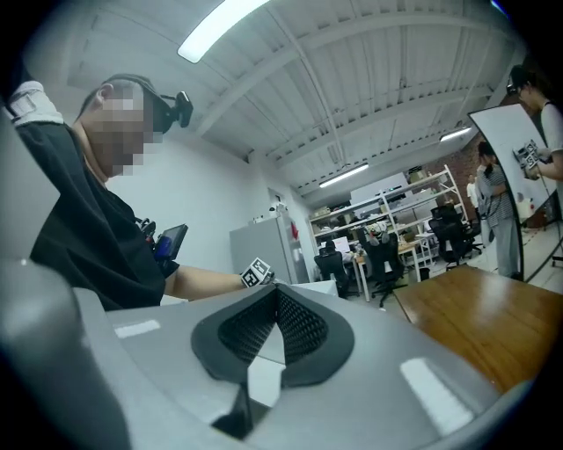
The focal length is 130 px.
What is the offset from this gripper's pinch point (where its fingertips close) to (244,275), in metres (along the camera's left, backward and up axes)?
(0.108, -0.291, -0.119)

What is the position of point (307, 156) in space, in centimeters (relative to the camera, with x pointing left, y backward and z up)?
(-45.9, -219.5, 115.2)

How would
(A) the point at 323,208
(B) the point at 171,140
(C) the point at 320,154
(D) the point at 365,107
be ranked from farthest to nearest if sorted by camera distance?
(A) the point at 323,208
(C) the point at 320,154
(D) the point at 365,107
(B) the point at 171,140

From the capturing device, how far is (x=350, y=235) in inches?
120.81

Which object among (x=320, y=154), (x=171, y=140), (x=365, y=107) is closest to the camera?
(x=171, y=140)

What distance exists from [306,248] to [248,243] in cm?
198.7

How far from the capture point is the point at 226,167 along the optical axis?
1588 millimetres

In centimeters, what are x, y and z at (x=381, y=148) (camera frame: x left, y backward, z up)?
(-233.7, -246.0, 171.4)

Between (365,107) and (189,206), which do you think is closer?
(189,206)

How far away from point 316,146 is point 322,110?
1.970 ft

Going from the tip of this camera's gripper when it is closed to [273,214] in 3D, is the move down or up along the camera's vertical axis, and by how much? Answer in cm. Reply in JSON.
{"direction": "up", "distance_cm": 12.1}

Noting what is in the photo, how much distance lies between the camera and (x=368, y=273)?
1780 millimetres

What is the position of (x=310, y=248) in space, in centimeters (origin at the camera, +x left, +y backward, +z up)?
(-70.0, -308.7, -64.2)

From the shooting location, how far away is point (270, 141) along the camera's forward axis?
189.8cm

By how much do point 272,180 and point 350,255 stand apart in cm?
194.2

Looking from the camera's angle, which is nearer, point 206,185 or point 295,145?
point 206,185

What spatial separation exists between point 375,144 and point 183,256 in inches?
145.74

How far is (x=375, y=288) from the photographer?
206.3cm

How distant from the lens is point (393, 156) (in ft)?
8.314

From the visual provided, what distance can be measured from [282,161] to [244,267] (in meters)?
1.983

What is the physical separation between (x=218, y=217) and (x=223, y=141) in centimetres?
120.2

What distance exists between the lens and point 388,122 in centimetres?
170.0

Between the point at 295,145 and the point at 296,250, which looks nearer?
the point at 296,250

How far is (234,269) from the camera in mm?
1223

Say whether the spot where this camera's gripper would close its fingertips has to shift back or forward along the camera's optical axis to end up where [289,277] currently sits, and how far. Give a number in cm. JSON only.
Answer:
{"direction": "forward", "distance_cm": 82.0}

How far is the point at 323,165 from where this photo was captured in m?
2.889

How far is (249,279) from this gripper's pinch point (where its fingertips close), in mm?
323
